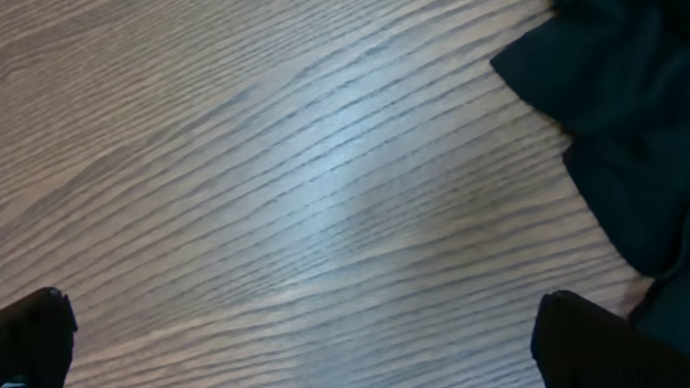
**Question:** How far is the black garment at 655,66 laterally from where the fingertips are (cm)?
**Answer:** 17.4 cm right.

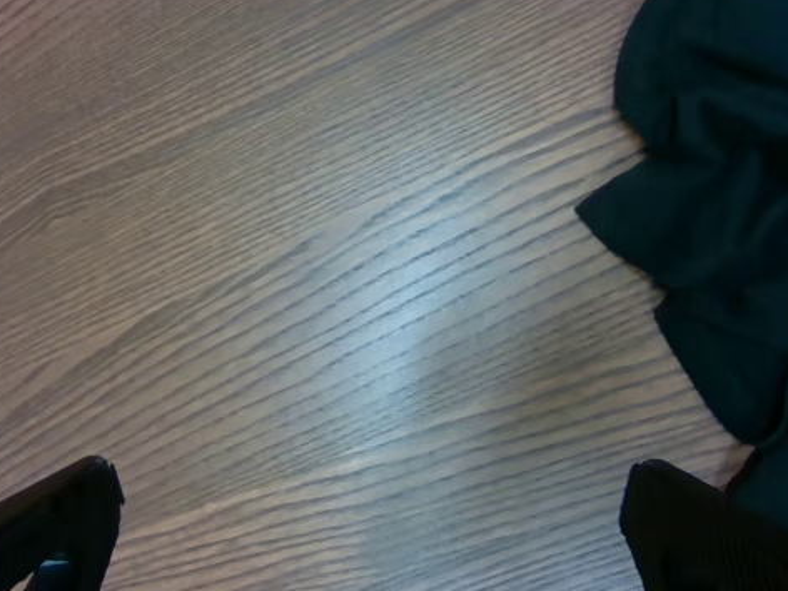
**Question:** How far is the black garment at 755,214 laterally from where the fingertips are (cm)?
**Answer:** 17.4 cm right.

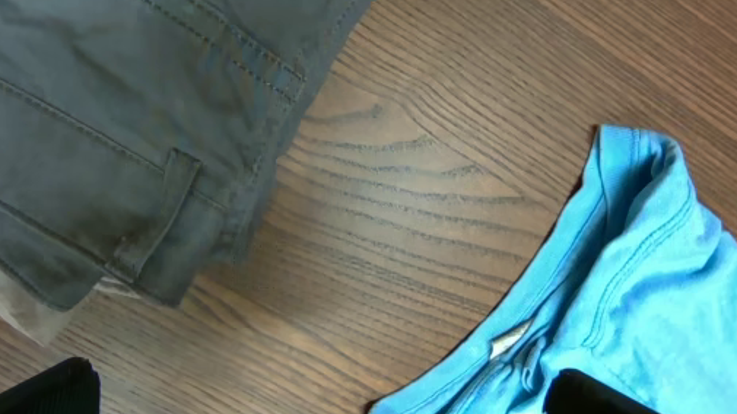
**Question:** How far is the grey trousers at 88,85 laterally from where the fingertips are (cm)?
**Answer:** 7.7 cm left.

